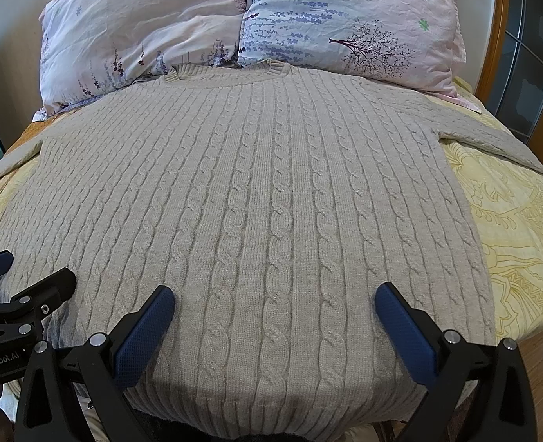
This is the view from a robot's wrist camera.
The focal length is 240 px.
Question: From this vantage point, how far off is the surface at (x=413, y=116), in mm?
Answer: 233 millimetres.

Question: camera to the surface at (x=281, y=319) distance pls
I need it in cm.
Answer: Looks like 10.1 centimetres.

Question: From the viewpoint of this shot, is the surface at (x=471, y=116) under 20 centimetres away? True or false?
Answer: false

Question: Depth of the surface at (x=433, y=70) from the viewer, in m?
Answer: 0.287 metres.

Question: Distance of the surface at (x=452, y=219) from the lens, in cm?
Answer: 13.2 centimetres.

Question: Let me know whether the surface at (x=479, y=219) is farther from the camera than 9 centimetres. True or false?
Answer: true

